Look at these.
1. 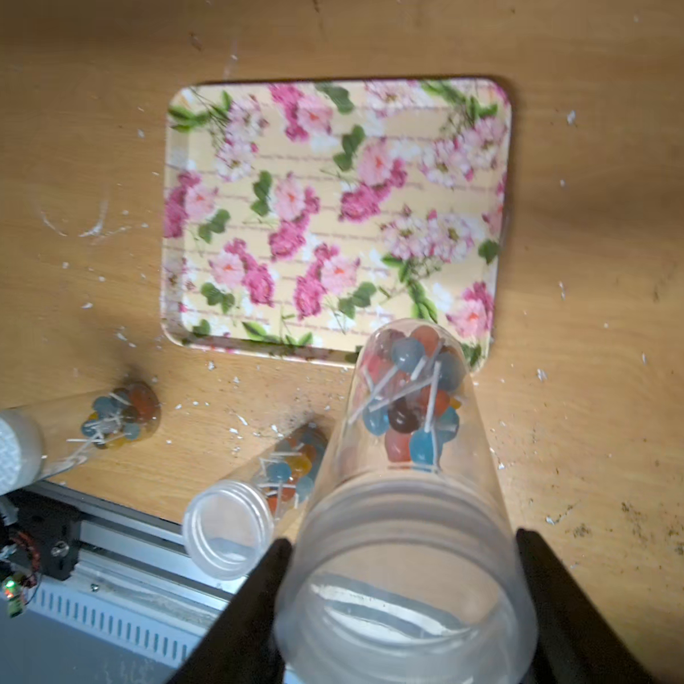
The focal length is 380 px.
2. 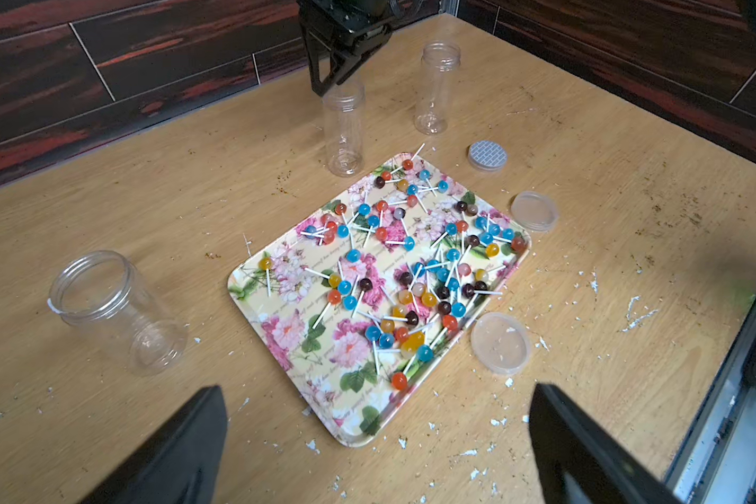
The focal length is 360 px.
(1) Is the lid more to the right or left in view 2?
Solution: right
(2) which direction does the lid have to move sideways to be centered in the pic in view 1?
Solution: right
